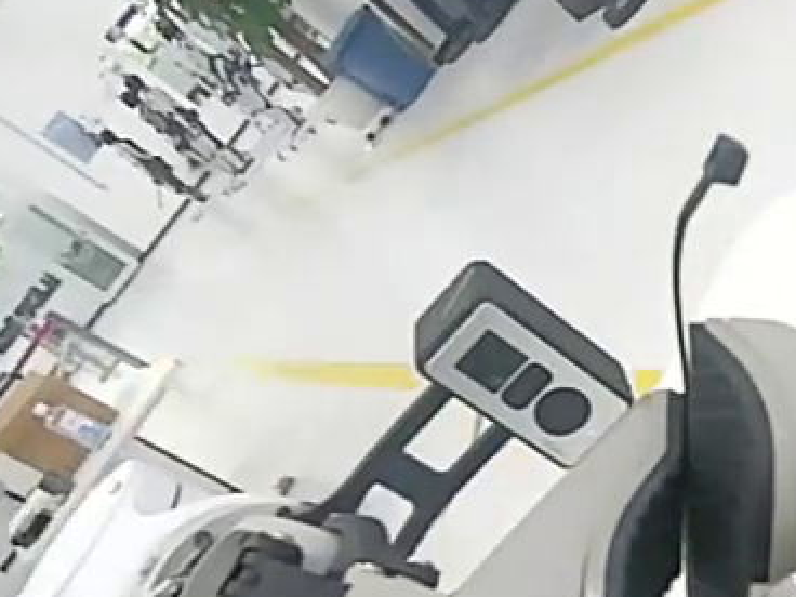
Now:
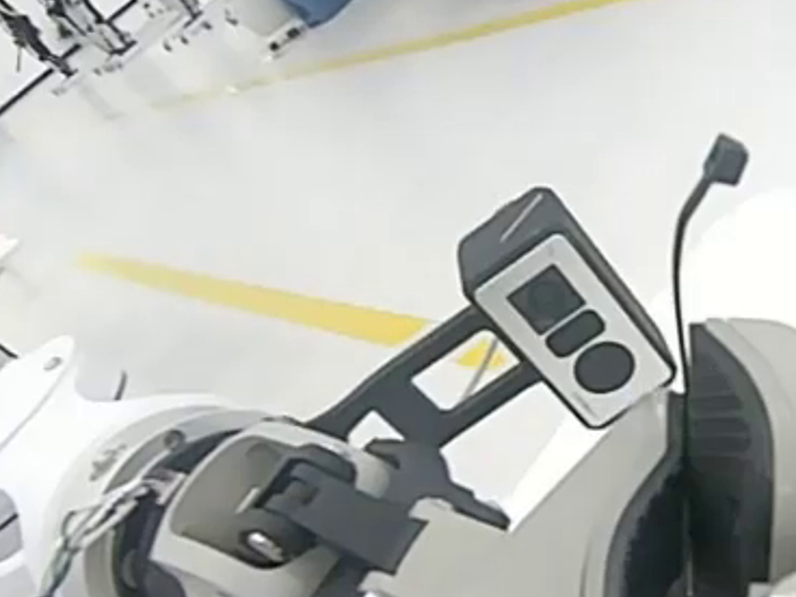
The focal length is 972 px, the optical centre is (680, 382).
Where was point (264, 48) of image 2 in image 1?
[363, 140]
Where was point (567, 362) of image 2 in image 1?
[526, 412]
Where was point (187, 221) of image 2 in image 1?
[317, 314]
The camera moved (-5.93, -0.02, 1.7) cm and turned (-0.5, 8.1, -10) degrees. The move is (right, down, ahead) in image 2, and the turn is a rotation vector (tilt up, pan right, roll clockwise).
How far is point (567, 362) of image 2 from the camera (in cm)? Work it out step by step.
Match in image 1: (526, 412)
Lens distortion: small
Without the rotation = (526, 412) rotated by (0.5, -8.1, 10) degrees = (379, 364)
Parallax in x = 379 − 567 = -188 px
Pixels from centre = 379 − 680 = -301 px
Depth = (focal length × move right − pixels from centre × move ahead) ÷ parallax = (972 × (-5.93) − (-301) × 1.7) ÷ (-188) = (-5763.96 − (-511.7)) ÷ (-188) = -5252.26 ÷ (-188) = 27.9 cm
